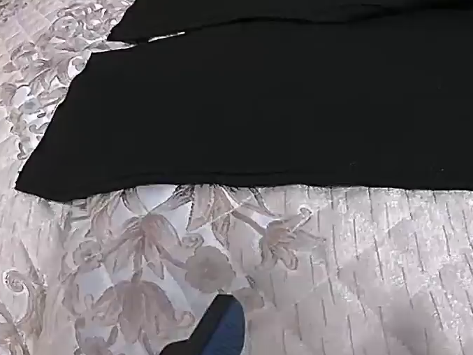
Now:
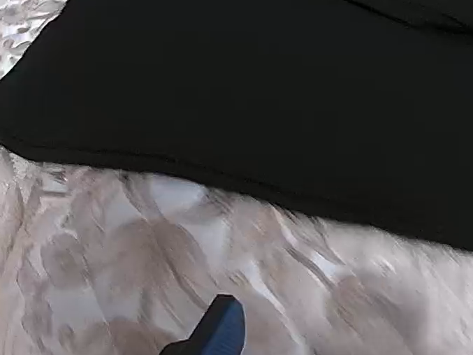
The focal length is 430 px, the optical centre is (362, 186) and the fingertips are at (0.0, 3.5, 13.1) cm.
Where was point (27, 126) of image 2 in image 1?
[59, 179]
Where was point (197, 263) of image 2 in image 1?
[179, 237]
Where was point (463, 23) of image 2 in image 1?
[381, 6]
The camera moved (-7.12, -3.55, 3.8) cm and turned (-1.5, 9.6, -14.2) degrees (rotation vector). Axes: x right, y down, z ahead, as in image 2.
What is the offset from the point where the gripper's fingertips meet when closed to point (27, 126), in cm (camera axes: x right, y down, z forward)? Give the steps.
Same point in image 1: (59, 179)
Lens distortion: too large to triangulate
Depth by eye ≈ 15.2 cm
Right of the camera ≈ -15.4 cm
Down from the camera ≈ -2.8 cm
Offset = (right, down, depth) - fingertips = (-15.4, -2.8, 15.2) - (0.0, 3.5, 13.1) = (-15.4, -6.3, 2.1) cm
If I closed now, would that point be between the fingertips? no
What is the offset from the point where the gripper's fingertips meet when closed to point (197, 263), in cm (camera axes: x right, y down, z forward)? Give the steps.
Same point in image 1: (179, 237)
Lens distortion: too large to triangulate
Depth by eye ≈ 14.2 cm
Right of the camera ≈ -5.8 cm
Down from the camera ≈ 2.7 cm
Offset = (right, down, depth) - fingertips = (-5.8, 2.7, 14.2) - (0.0, 3.5, 13.1) = (-5.8, -0.8, 1.1) cm
If I closed now, would that point be between the fingertips? no
